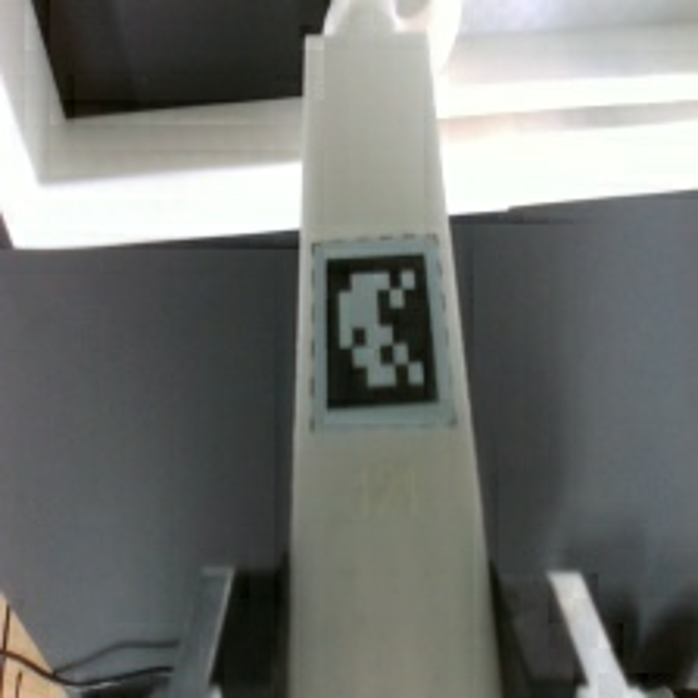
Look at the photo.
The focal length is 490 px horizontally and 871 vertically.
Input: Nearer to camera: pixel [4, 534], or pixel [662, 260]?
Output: The nearer one is pixel [662, 260].
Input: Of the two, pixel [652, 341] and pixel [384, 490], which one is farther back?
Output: Pixel [652, 341], it's more distant.
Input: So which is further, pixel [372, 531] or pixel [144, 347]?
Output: I'd go with pixel [144, 347].
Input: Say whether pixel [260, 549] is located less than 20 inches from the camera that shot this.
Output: Yes.
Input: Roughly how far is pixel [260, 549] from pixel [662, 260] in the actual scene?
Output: approx 11.3 inches
